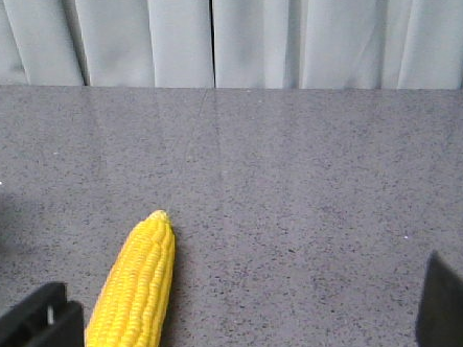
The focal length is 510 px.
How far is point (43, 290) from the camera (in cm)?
10.8
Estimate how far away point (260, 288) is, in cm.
42.2
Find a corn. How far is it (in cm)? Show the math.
Pixel: (122, 332)
Opposite edges: (98, 298), (164, 313)
Span in pixels = √((164 − 98)² + (313 − 298)²) = 68 px
Actual span ≈ 4.7 cm
Depth = focal length × actual span / span in pixels = 510 × 4.7 / 68 = 35.2 cm
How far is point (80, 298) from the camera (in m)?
0.418
